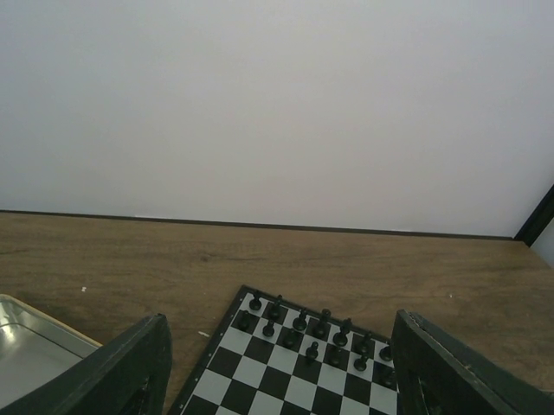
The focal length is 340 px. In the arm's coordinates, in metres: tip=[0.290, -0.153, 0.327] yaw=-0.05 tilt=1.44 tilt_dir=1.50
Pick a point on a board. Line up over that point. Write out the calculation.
Board: at (277, 367)
Where the gripper would land: below the image
Offset right in the image ≈ 0.051 m
Offset up in the image ≈ 0.179 m
Image right, in the arm's axes = (cos(yaw), sin(yaw)) = (cos(-0.05), sin(-0.05)) = (0.999, -0.050)
Image up, in the arm's axes = (-sin(yaw), cos(yaw)) = (0.050, 0.999)
Move = offset right · image right + offset up · image up = 0.051 · (0.999, -0.050) + 0.179 · (0.050, 0.999) = (0.060, 0.176) m
New position = tip + move = (0.290, -0.153) + (0.060, 0.176) = (0.350, 0.023) m
Distance to move = √(0.060² + 0.176²) = 0.186 m
Lined up already (within 0.02 m)? 0.186 ≥ 0.02, so no
